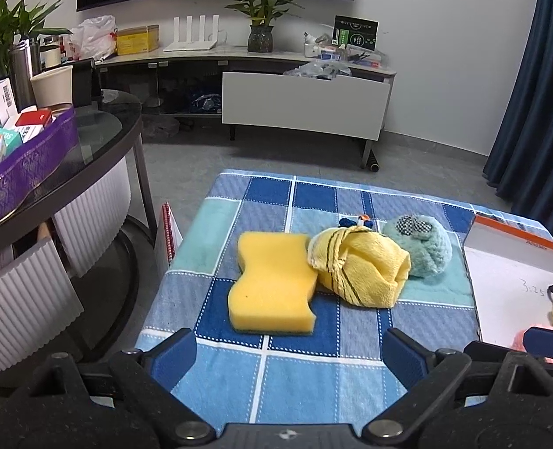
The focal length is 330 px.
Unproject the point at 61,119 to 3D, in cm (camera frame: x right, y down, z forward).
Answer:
(-28.3, -14.6, 35.0)

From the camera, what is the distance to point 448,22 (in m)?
1.153

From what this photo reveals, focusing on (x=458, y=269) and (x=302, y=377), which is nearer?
(x=302, y=377)

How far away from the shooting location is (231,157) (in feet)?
4.344

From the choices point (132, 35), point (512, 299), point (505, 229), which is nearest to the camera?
point (512, 299)

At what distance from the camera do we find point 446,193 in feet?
4.133

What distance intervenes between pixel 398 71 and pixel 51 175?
1.489 m

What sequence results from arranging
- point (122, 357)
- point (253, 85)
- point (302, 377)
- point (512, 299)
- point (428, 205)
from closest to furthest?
point (122, 357)
point (302, 377)
point (512, 299)
point (428, 205)
point (253, 85)

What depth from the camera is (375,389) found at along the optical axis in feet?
0.704

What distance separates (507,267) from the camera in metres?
0.332

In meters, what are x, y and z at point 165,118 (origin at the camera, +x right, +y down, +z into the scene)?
(-0.508, -0.495, 1.396)

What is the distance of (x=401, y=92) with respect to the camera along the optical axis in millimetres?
1425

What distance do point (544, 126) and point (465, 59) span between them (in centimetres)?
49.3

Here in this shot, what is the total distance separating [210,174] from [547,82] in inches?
57.93

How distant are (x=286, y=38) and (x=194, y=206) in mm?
849

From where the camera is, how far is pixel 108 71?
3.800 feet

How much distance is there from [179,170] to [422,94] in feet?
3.880

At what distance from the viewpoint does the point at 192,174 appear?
121.0 cm

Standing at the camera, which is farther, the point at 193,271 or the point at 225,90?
the point at 225,90

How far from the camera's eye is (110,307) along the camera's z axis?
0.668 m

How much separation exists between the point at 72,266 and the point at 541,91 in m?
1.669

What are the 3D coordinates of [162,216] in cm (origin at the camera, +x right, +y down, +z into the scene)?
(-25.3, -2.1, 70.3)

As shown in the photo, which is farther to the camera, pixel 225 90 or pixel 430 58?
pixel 430 58
